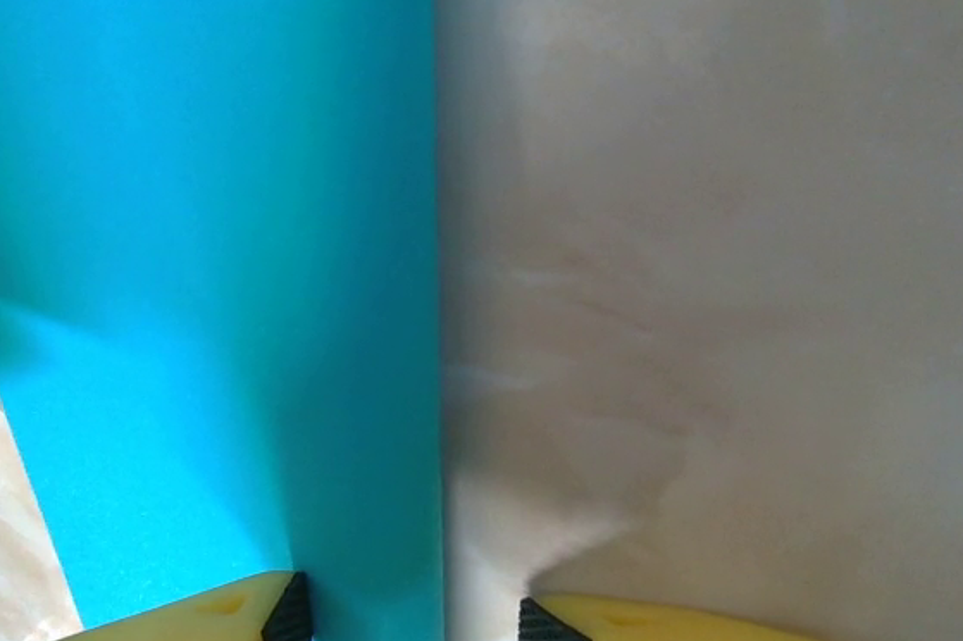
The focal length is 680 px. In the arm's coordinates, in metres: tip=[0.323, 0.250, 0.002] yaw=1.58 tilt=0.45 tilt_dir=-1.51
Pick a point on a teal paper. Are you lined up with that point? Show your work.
Teal paper: at (167, 128)
Spot straight below the gripper: (435, 602)
Error right in the image ~ -0.029 m
Error up in the image ~ 0.062 m
Image right, in the arm's axes = (cos(yaw), sin(yaw)) = (cos(1.58), sin(1.58)) = (-0.009, 1.000)
Image up, in the arm's axes = (-sin(yaw), cos(yaw)) = (-1.000, -0.009)
Move = error right * image right + error up * image up = -0.029 * (-0.009, 1.000) + 0.062 * (-1.000, -0.009) = (-0.062, -0.030) m
Target = tip + move = (0.323, 0.250) + (-0.062, -0.030) = (0.261, 0.220) m
Length of the move = sqrt((-0.062)**2 + (-0.030)**2) = 0.069 m
Lined up (within 0.02 m)? 0.069 >= 0.02, so no
